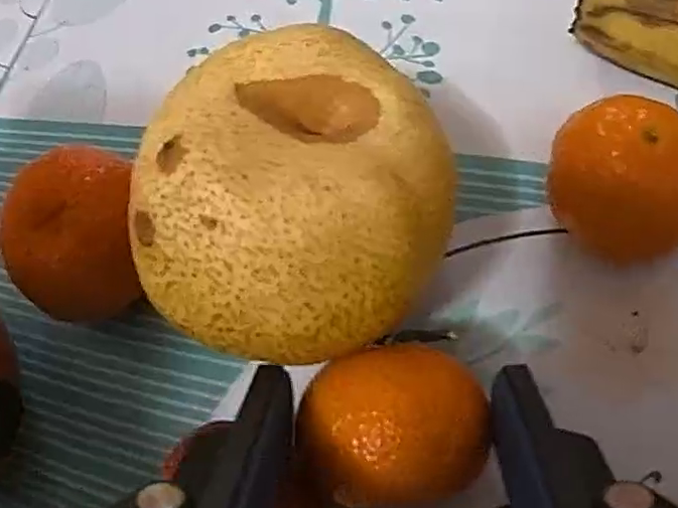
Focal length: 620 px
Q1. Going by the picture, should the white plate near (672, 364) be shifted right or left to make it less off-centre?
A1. left

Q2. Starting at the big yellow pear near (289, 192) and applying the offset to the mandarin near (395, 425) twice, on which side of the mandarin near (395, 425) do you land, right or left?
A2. right

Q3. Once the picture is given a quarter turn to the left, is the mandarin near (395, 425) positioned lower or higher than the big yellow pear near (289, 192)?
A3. higher

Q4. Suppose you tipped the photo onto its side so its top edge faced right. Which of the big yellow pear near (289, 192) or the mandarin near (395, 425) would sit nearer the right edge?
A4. the big yellow pear

